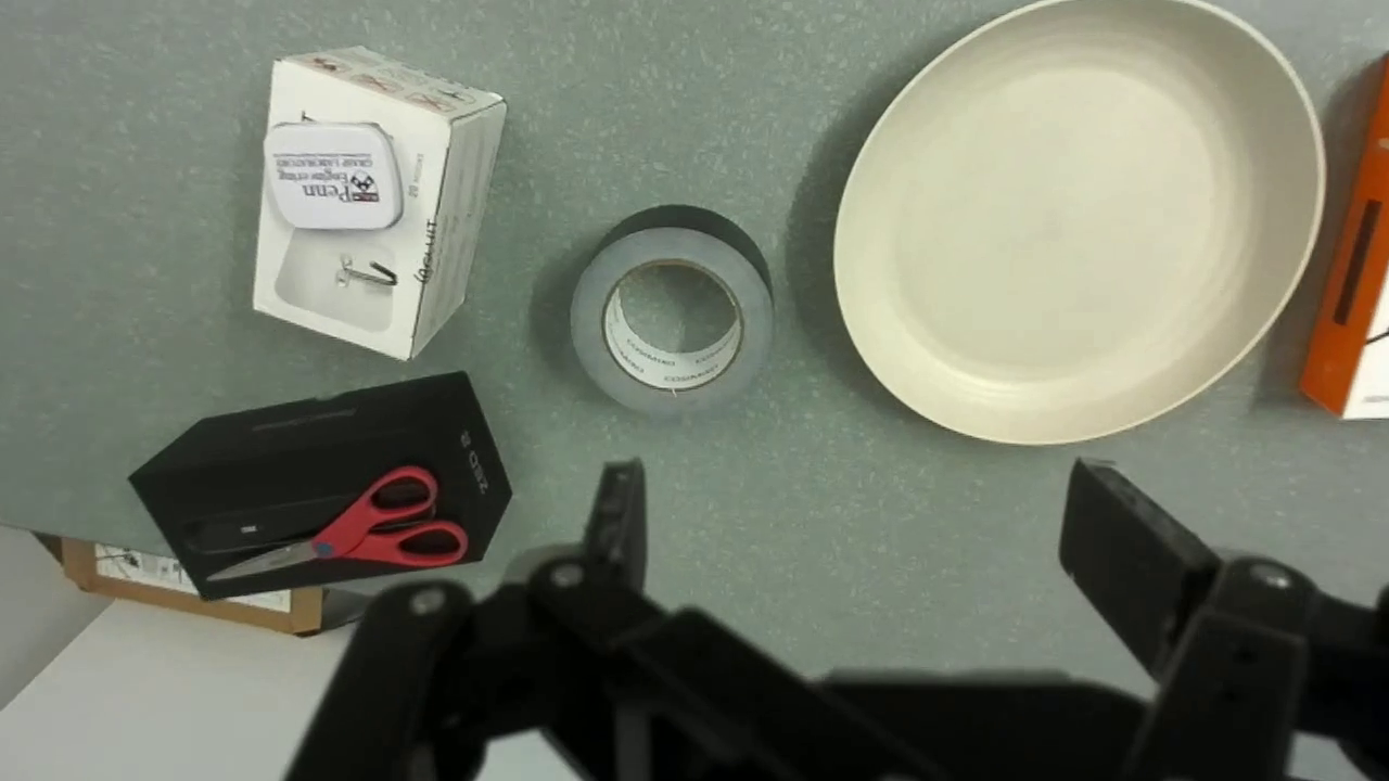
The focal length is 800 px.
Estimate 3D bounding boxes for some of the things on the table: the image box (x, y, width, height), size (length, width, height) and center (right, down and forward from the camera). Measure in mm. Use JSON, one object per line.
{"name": "white cardboard box", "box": [254, 47, 252, 313], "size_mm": [135, 95, 94], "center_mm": [-166, -107, 437]}
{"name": "gray duct tape roll", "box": [571, 206, 203, 209], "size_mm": [119, 113, 52], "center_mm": [-11, -51, 476]}
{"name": "black box", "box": [129, 372, 383, 227], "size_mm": [204, 103, 83], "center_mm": [-236, 57, 530]}

